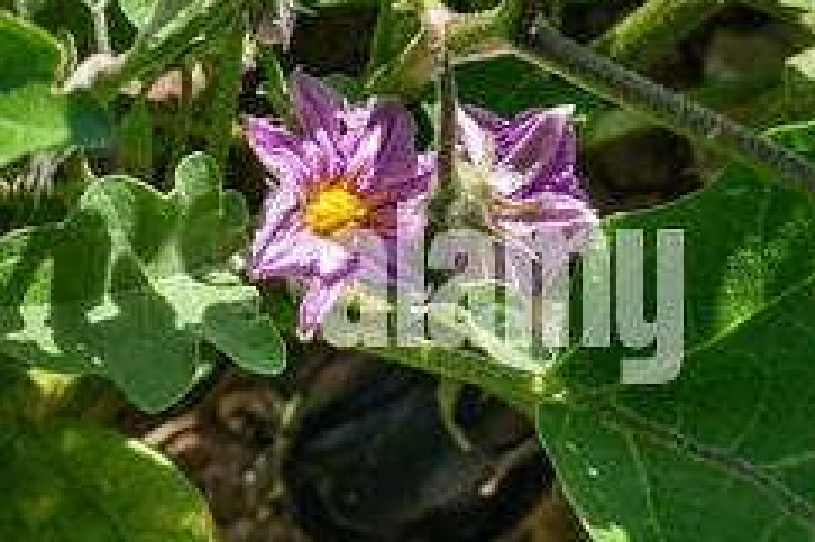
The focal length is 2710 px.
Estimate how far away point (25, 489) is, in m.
0.722
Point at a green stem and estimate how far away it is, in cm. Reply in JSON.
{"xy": [685, 116], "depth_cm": 57.4}
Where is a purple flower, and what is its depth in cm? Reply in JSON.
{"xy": [338, 193], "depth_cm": 64.9}
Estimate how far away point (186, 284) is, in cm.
63.1
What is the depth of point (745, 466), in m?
0.666
